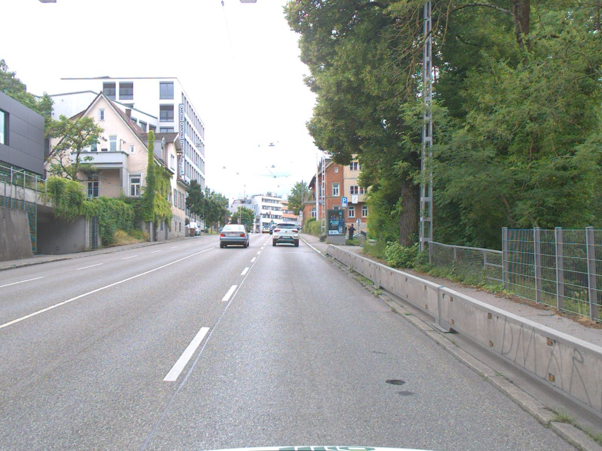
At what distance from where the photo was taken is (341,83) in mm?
19770

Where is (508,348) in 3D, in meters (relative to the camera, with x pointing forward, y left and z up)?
(6.32, -2.14, -1.22)

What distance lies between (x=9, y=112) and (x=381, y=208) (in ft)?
85.7

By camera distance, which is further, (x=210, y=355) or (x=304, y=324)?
(x=304, y=324)

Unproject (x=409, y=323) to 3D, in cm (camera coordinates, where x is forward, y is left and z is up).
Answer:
(946, -168, -145)

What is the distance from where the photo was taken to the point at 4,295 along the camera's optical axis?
43.0 ft

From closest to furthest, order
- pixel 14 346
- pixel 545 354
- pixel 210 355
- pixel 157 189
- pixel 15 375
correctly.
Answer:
1. pixel 545 354
2. pixel 15 375
3. pixel 210 355
4. pixel 14 346
5. pixel 157 189

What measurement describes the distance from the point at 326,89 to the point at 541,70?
7.20 meters

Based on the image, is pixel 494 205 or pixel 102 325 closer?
pixel 102 325

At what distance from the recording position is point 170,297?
12.3 m

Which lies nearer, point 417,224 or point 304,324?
point 304,324

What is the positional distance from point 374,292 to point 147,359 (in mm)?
7567

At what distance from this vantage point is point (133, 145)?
58217mm

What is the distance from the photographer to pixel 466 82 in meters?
19.1

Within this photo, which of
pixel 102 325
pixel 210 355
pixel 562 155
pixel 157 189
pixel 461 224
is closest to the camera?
pixel 210 355

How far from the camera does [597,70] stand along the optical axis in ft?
49.2

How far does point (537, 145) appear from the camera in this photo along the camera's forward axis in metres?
16.4

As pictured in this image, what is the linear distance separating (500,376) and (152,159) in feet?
166

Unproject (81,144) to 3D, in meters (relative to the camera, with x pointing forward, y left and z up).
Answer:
(49.70, 18.06, 6.33)

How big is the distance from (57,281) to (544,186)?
13003 mm

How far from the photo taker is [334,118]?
19427mm

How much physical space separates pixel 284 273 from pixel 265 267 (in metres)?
2.48

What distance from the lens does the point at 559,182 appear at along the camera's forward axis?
15.0 m
